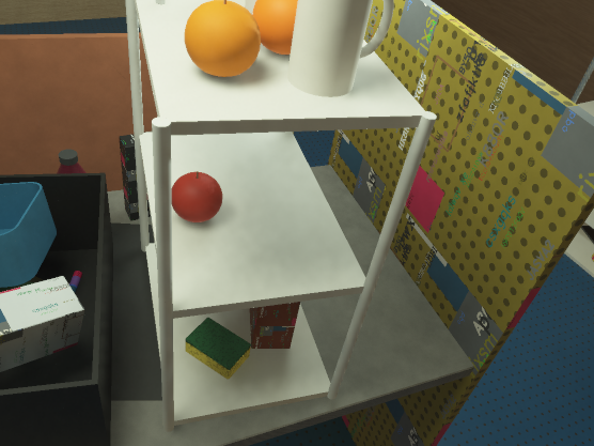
**Question:** If I drew a straight line from the sponge located at (217,348) to pixel (118,142), how long would it be? Answer in cm. A rough figure will do.
**Answer:** about 76 cm

**Question:** depth from camera for the sponge located at (217,348)
Answer in cm. A rough figure will do.
**Answer:** about 82 cm

**Question:** I want to know how far pixel (96,241) is from the camera. Answer in cm. A rough figure will do.
**Answer:** about 98 cm

**Question:** what is distance of pixel (287,76) to the camera
Answer in cm. A rough figure will do.
**Answer:** about 53 cm

**Question:** how far past the mug located at (334,31) is the box located at (19,325), depth-wise
Answer in cm. A rough figure will do.
**Answer:** about 18 cm

**Question:** What's the distance from my viewpoint to pixel (280,143)? Answer in cm. A rough figure will do.
**Answer:** about 89 cm

